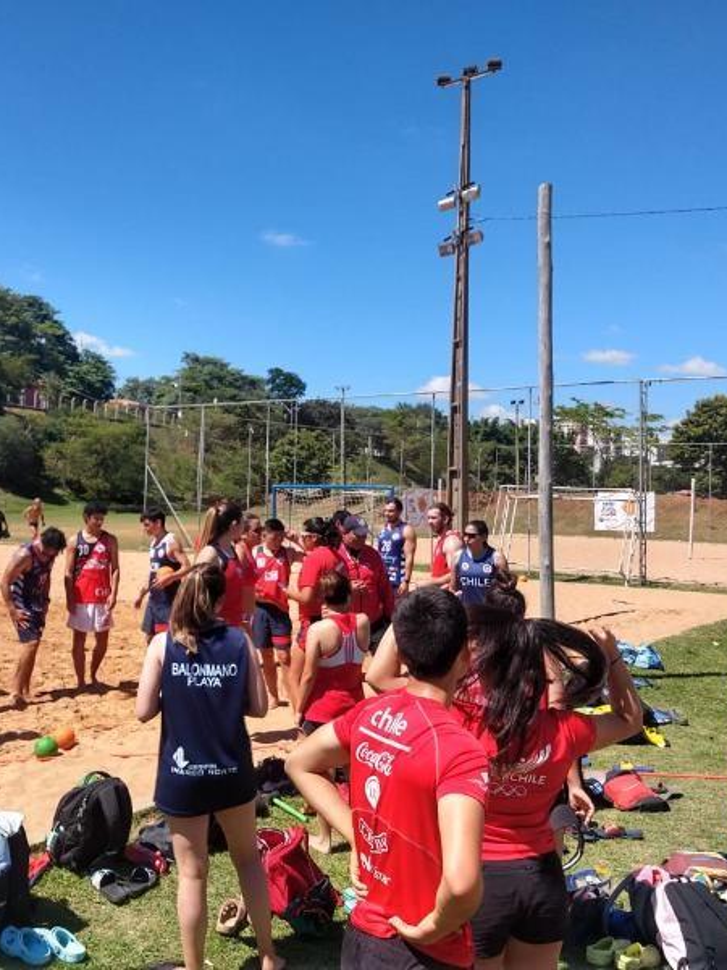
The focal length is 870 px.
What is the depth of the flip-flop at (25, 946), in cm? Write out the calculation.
Opposite edges: (0, 940), (54, 953)
True size ~ 25.8 cm
Size in pixels = sqrt((54 - 0)**2 + (953 - 940)**2) = 56 px
Depth = focal length * true size / size in pixels = 870 * 25.8 / 56 = 400.8 cm
